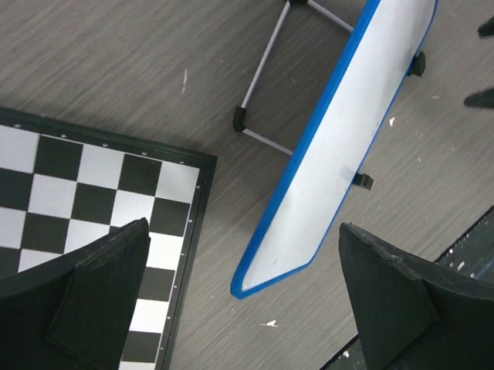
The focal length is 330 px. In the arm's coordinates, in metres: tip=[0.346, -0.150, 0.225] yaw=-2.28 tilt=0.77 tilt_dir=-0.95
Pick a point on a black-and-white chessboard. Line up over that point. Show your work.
Black-and-white chessboard: at (35, 183)
Where the gripper would land: (204, 181)
Offset right in the image ≈ -0.151 m
Offset up in the image ≈ 0.004 m
Image right, in the arm's axes = (cos(yaw), sin(yaw)) = (cos(-2.28), sin(-2.28)) = (-0.651, -0.759)
Image up, in the arm's axes = (-sin(yaw), cos(yaw)) = (0.759, -0.651)
Move = offset right · image right + offset up · image up = -0.151 · (-0.651, -0.759) + 0.004 · (0.759, -0.651) = (0.101, 0.112) m
Goal = tip + move = (0.346, -0.150) + (0.101, 0.112) = (0.447, -0.038) m
Distance to move = √(0.101² + 0.112²) = 0.151 m
Lined up before the move (within 0.02 m)? 0.151 ≥ 0.02, so no
